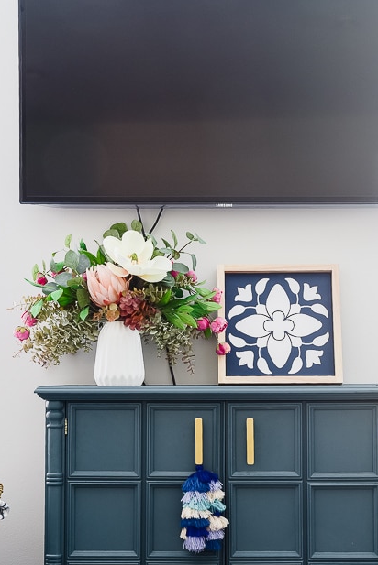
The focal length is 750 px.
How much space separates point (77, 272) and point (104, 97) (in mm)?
592

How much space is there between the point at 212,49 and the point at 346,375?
117cm

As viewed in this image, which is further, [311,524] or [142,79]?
[142,79]

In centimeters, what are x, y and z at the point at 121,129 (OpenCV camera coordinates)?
(-22, -50, 252)

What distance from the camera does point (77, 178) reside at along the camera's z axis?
2.51 m

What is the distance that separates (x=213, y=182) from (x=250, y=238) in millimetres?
240

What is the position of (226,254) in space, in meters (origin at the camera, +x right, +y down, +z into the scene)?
(0.13, -0.10, 2.60)

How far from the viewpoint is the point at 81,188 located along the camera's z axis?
2506mm

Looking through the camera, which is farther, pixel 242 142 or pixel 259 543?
pixel 242 142

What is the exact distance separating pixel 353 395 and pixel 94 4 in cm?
150

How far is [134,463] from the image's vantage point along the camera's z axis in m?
2.18

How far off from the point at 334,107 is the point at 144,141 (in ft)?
2.07

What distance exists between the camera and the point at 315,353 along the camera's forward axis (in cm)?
246

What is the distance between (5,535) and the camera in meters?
2.51

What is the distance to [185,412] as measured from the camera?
7.19ft

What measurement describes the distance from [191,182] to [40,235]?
551 mm

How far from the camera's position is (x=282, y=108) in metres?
2.52

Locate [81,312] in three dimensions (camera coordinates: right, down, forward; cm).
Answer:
(-33, 9, 232)

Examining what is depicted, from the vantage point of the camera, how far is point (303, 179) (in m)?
2.50

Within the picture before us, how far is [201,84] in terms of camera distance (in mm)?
2525
